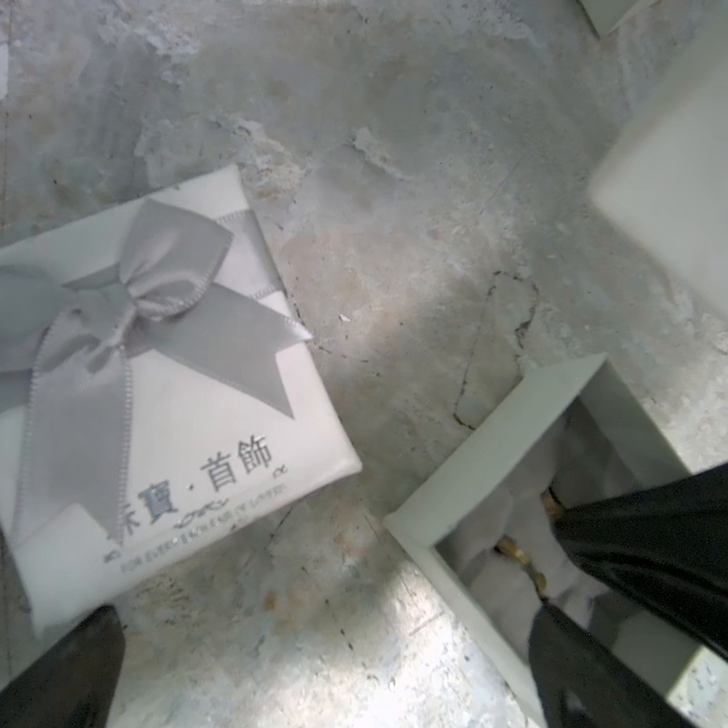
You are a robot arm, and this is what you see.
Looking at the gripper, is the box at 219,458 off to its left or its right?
left
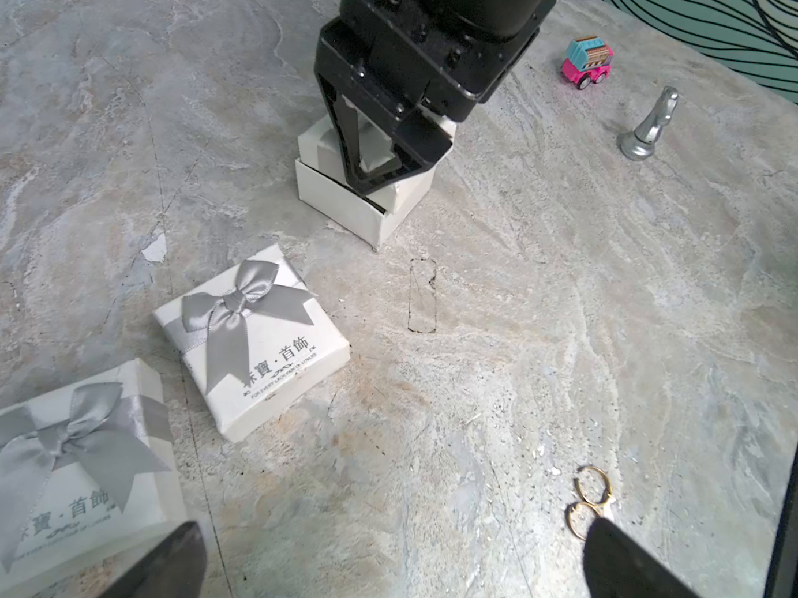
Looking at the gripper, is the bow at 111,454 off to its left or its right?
left
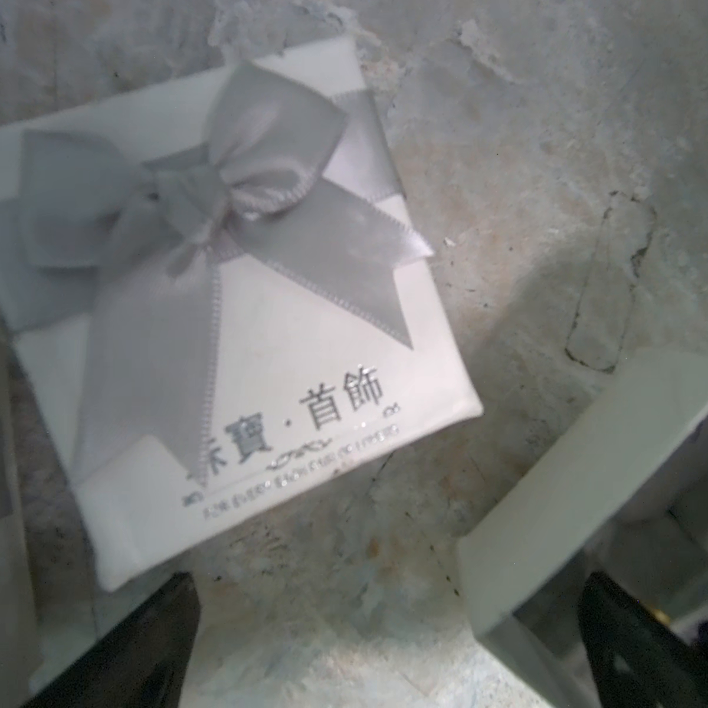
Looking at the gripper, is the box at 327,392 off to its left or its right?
left
